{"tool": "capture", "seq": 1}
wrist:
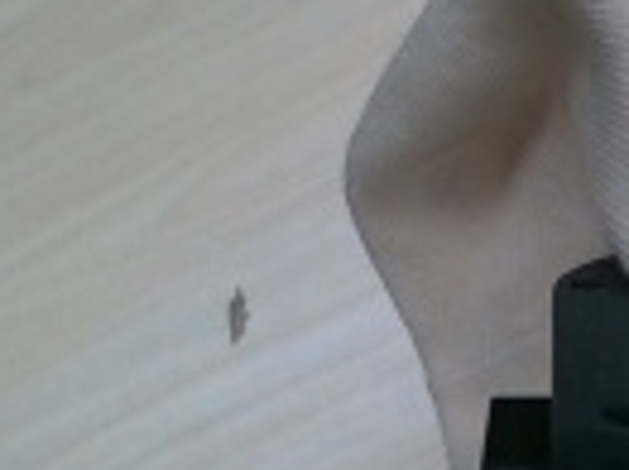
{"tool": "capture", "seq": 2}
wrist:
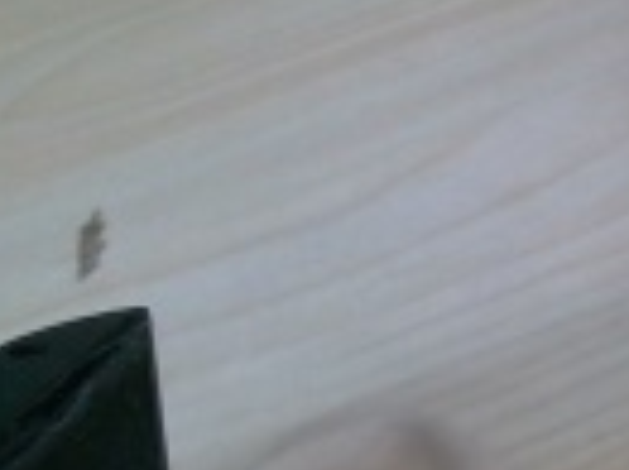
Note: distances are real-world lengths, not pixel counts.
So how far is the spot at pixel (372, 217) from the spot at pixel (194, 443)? 64 mm
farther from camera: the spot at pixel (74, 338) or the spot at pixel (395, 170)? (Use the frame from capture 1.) the spot at pixel (74, 338)
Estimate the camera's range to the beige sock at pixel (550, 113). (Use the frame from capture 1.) 132 mm
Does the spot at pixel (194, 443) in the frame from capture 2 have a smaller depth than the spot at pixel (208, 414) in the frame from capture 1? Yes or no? yes
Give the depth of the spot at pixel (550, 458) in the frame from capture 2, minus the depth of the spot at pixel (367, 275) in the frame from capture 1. -87 mm
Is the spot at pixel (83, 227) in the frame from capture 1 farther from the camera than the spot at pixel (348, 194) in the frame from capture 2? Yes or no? yes
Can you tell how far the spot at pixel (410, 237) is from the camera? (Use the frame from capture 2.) 246 mm
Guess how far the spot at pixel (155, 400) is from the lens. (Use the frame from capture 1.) 314 mm
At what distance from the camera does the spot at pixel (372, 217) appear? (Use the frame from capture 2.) 249 mm
